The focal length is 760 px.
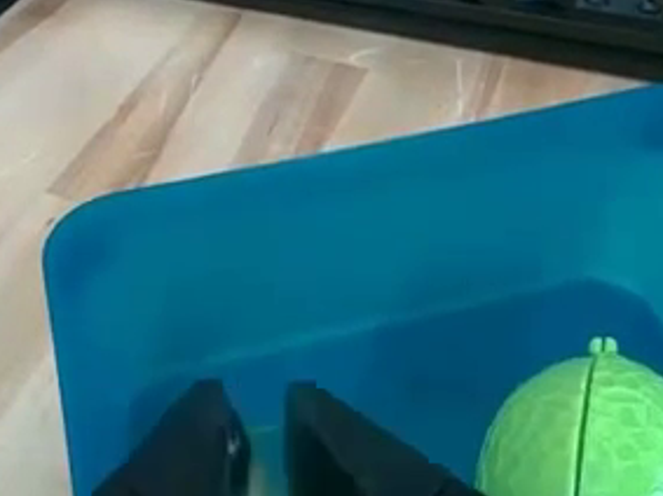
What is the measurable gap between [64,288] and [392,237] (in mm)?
93

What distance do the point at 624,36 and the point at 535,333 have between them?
0.152 metres

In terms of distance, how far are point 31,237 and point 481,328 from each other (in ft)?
0.508

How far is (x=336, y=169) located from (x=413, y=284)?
55mm

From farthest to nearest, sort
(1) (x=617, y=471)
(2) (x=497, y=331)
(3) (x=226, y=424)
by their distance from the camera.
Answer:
(2) (x=497, y=331) > (1) (x=617, y=471) > (3) (x=226, y=424)

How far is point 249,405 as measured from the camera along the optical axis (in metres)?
0.217

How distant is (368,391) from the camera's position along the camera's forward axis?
0.731ft

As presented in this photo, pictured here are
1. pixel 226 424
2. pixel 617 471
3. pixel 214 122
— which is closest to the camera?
pixel 226 424

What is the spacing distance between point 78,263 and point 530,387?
109 millimetres

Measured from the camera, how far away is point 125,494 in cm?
6.7

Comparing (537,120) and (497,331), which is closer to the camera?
(537,120)

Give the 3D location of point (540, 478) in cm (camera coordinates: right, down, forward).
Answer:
(4.3, 4.8, 16.6)

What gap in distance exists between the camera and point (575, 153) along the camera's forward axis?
0.223m

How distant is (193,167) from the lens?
28.9 centimetres

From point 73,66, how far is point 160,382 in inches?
7.12

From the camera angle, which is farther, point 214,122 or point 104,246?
point 214,122

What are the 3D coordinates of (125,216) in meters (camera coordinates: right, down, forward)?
(-0.050, -0.008, 0.181)

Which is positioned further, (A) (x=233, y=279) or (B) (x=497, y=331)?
(B) (x=497, y=331)

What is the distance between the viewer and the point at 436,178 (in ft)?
0.690

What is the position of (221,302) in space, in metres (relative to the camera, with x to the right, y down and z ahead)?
(-0.031, 0.015, 0.211)

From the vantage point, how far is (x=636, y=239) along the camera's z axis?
9.69 inches

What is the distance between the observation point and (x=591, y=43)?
339 mm

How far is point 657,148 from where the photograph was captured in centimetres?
22.8
